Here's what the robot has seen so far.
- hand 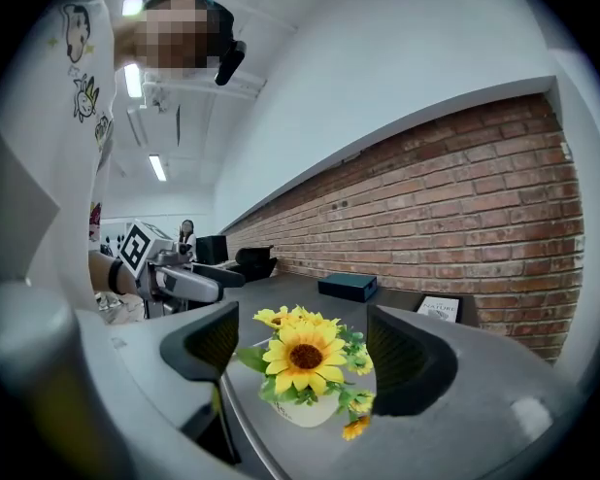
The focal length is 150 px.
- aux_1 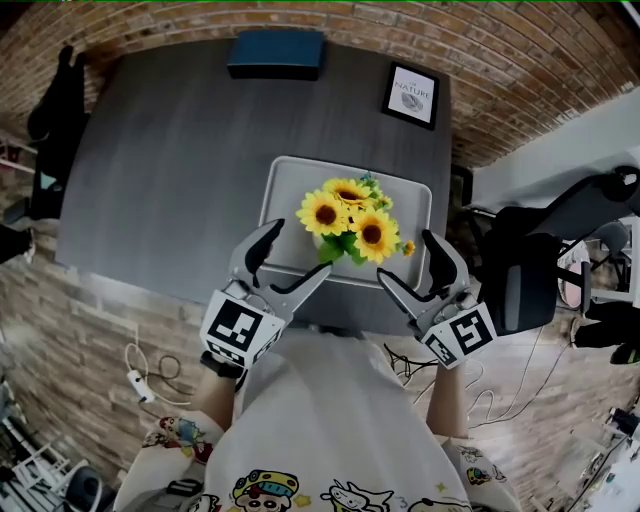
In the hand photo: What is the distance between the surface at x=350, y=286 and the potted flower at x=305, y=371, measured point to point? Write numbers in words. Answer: Fifty centimetres.
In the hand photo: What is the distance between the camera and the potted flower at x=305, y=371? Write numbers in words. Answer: Twelve centimetres.
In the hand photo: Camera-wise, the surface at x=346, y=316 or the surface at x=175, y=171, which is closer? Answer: The surface at x=346, y=316.
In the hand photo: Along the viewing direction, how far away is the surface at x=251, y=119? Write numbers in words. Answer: One hundred forty centimetres.
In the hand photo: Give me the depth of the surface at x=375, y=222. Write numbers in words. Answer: Sixty-four centimetres.
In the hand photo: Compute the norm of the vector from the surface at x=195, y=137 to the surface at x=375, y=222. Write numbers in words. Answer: Three hundred twenty centimetres.
